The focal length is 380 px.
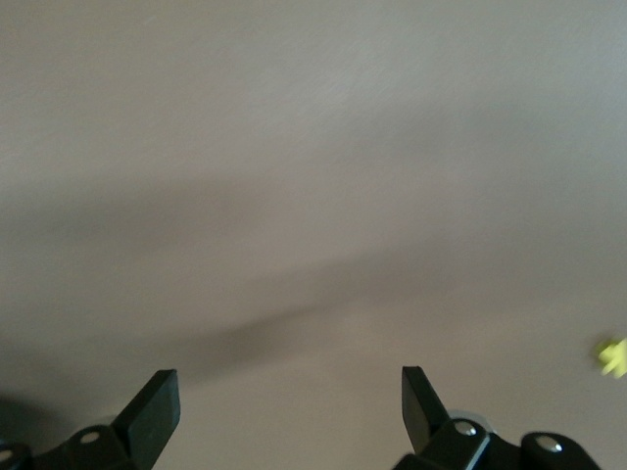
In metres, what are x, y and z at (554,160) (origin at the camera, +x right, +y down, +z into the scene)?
(0.166, -0.053, 0.261)

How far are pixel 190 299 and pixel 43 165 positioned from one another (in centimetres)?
10.2

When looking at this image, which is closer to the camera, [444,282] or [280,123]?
[280,123]

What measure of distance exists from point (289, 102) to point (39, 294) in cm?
17.2

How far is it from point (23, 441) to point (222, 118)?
21.7 centimetres

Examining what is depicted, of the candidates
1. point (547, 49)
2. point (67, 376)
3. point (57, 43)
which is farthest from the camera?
point (547, 49)

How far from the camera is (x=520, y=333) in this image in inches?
11.29

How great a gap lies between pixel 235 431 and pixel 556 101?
30.5 centimetres

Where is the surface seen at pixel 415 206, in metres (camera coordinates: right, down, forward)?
(0.064, -0.020, 0.243)

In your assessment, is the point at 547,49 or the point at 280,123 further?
the point at 547,49

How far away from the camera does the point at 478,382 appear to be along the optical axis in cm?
28.8

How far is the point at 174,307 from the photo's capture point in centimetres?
22.1

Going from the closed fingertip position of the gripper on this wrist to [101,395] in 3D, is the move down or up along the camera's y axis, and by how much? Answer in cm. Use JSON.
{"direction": "down", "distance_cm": 3.4}

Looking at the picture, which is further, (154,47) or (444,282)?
(444,282)

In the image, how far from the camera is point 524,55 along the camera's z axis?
23.8 centimetres

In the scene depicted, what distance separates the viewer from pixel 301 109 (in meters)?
0.214

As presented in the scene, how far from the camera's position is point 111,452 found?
3.76 inches

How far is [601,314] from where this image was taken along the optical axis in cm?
30.2

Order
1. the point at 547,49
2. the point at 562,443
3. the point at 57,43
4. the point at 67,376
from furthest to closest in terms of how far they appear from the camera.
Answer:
1. the point at 547,49
2. the point at 67,376
3. the point at 57,43
4. the point at 562,443

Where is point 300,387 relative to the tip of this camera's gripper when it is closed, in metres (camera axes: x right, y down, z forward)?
(0.000, 0.041, 0.088)

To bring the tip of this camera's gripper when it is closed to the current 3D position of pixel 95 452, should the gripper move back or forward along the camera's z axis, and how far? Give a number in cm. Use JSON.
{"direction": "back", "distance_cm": 6.8}

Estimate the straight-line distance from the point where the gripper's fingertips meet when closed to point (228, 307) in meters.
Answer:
0.079

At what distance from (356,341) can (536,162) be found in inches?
6.83

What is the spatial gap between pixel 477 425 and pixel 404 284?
0.152m

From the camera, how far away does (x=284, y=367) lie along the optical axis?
246 mm

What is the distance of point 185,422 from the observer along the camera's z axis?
9.35 inches

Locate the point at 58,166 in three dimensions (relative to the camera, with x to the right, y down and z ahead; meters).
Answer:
(-0.132, -0.036, 0.192)
